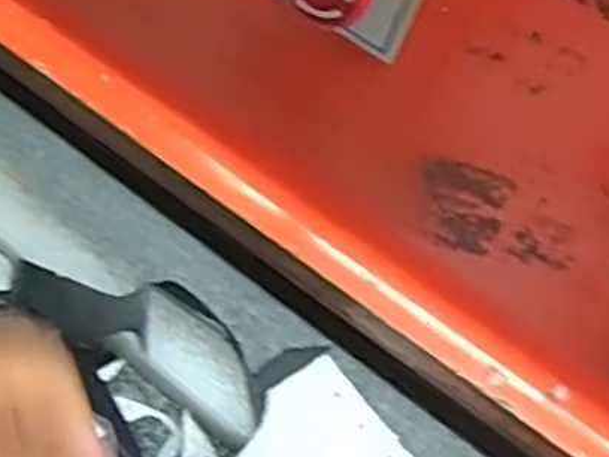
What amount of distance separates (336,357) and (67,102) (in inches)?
8.24

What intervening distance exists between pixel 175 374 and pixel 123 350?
3.2cm

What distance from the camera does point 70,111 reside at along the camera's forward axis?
522 mm

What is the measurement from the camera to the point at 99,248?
0.517 m

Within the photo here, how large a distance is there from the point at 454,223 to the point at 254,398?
0.143 m

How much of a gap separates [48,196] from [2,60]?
0.276 feet

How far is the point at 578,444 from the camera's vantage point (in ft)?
1.521

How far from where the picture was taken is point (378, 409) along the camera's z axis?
512mm

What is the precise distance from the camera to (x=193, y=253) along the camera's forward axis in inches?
20.75

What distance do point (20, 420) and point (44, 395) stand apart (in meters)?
0.013

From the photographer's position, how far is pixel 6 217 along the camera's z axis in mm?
518

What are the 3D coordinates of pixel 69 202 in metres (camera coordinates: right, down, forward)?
(-0.138, -0.016, 0.529)

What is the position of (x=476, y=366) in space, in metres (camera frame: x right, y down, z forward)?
(0.078, 0.067, 0.470)

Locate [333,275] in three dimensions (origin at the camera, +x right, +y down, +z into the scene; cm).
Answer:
(1.2, 2.4, 48.9)

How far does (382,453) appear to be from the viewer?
493 millimetres

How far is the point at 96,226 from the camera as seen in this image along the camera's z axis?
0.523 meters

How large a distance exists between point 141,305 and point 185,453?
85 mm

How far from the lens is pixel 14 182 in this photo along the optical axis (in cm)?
52.5
